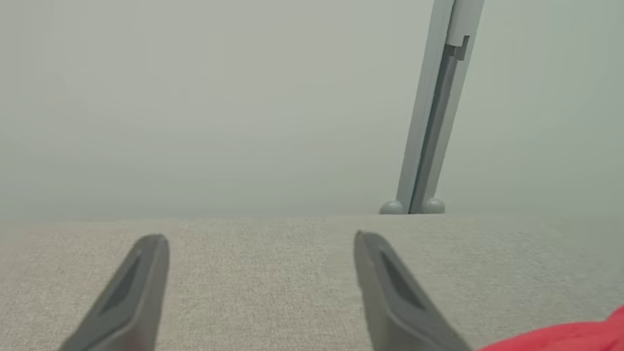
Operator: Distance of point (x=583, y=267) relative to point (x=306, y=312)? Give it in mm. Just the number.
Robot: 252
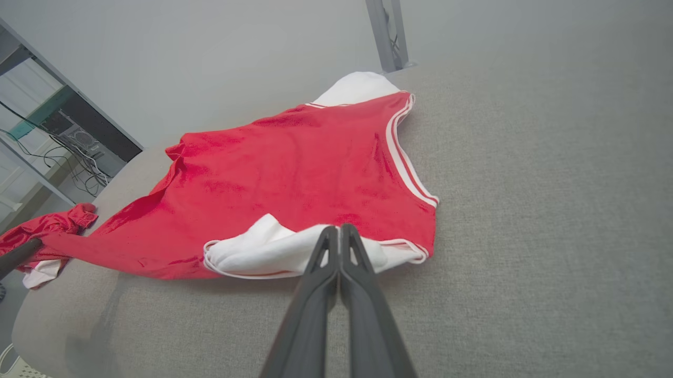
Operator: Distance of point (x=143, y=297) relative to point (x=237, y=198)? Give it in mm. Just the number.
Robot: 167
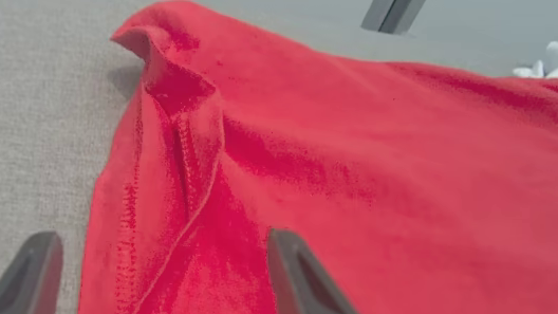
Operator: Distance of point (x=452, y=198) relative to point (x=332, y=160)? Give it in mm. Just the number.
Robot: 55
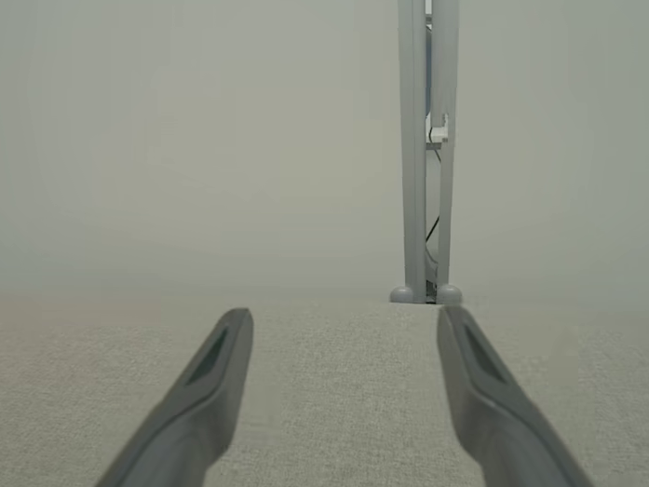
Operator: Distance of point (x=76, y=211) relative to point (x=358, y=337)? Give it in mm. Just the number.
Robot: 639
